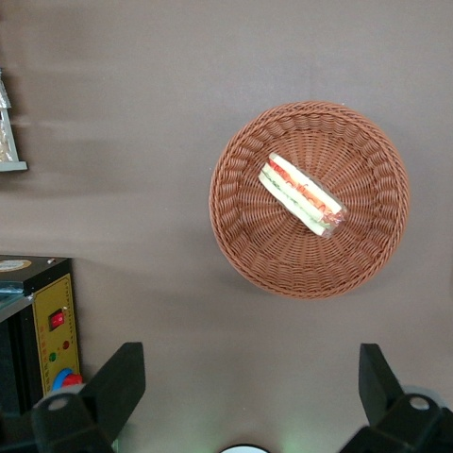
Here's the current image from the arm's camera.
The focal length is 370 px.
Question: Could a small leftward step, from the camera's view, help line the gripper up with the sandwich?
Answer: no

Question: If the gripper closed right now aiming at the sandwich, on which side of the sandwich, from the camera's view, would the gripper close, right or left?
Answer: left

